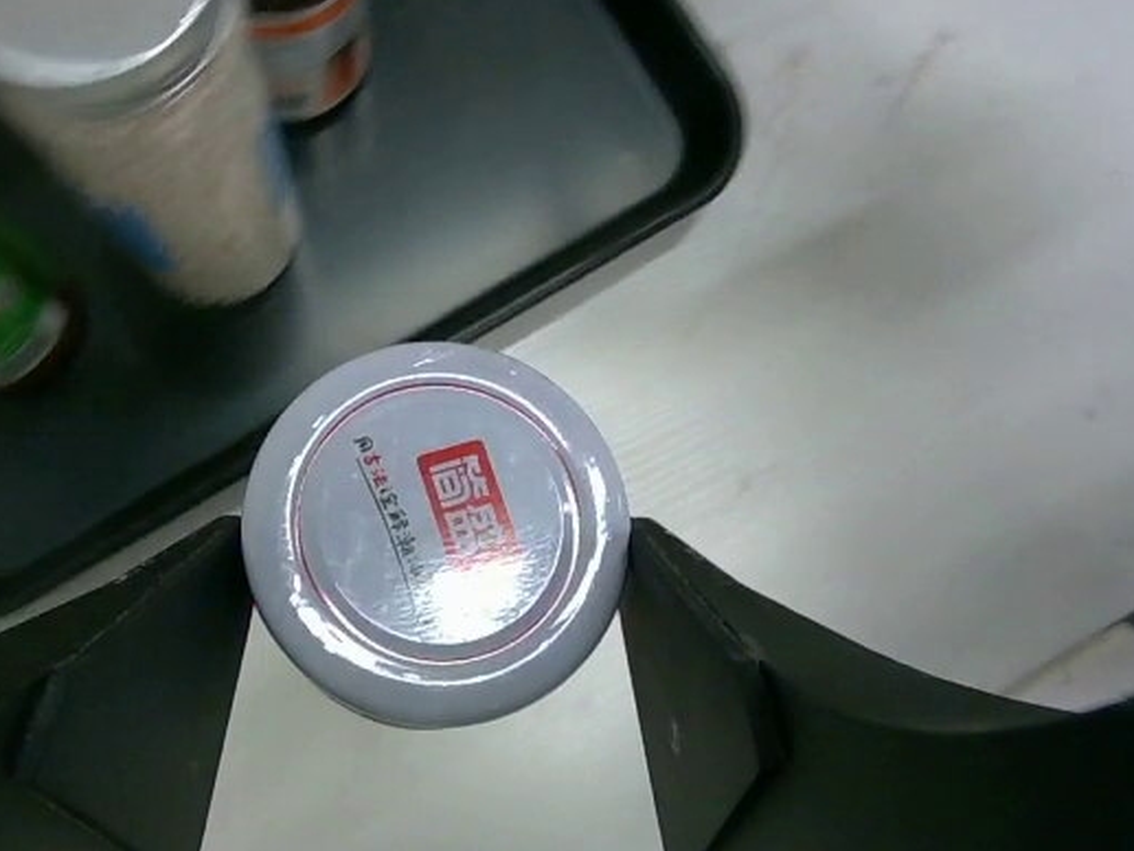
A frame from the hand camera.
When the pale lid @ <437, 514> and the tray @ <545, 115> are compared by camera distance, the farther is the tray.
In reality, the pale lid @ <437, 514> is 0.060 m wide.
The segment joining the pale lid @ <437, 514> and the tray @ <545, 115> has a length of 0.241 m.
